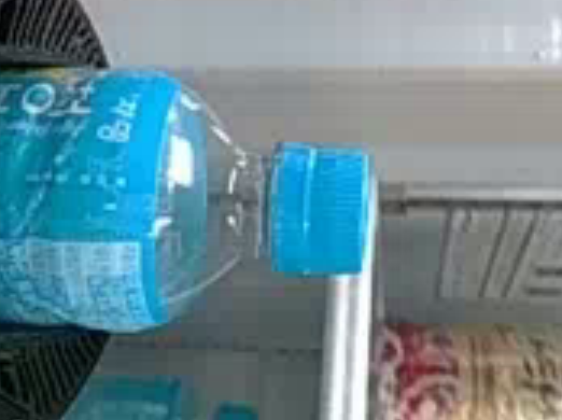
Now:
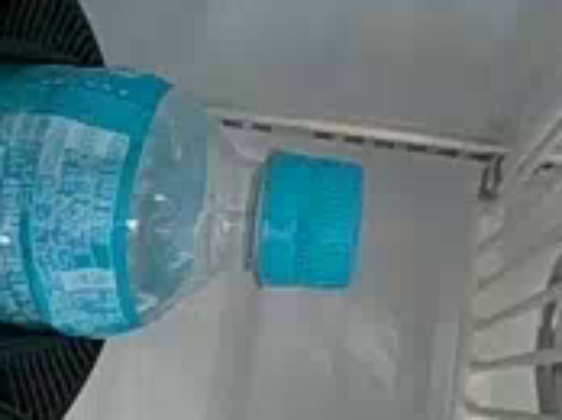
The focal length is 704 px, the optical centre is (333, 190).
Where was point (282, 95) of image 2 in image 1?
[257, 333]
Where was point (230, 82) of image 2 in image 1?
[229, 330]
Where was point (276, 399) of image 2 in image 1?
out of view
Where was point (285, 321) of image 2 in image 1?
out of view
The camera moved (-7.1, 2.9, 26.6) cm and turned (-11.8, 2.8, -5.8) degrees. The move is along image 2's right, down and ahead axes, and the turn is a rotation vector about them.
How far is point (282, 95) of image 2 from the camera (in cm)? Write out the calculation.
Match in image 1: (257, 333)
Lens distortion: small
With the camera's turn undone = (257, 333) rotated by (11.8, -2.8, 5.8) degrees = (217, 177)
Disparity in y = 177 - 95 = 82 px
Pixels from centre = 177 - 190 = -13 px
Depth = (focal length * move down - pixels from centre * move ahead) / disparity = (704 * 2.9 - (-13) * 26.6) / 82 = (2041.6 - (-345.8)) / 82 = 2387.4 / 82 = 29.1 cm
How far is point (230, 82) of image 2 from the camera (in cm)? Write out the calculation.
Match in image 1: (229, 330)
Lens distortion: small
With the camera's turn undone = (229, 330) rotated by (11.8, -2.8, 5.8) degrees = (189, 171)
Disparity in y = 171 - 82 = 89 px
Pixels from centre = 171 - 190 = -19 px
Depth = (focal length * move down - pixels from centre * move ahead) / disparity = (704 * 2.9 - (-19) * 26.6) / 89 = (2041.6 - (-505.4)) / 89 = 2547 / 89 = 28.6 cm
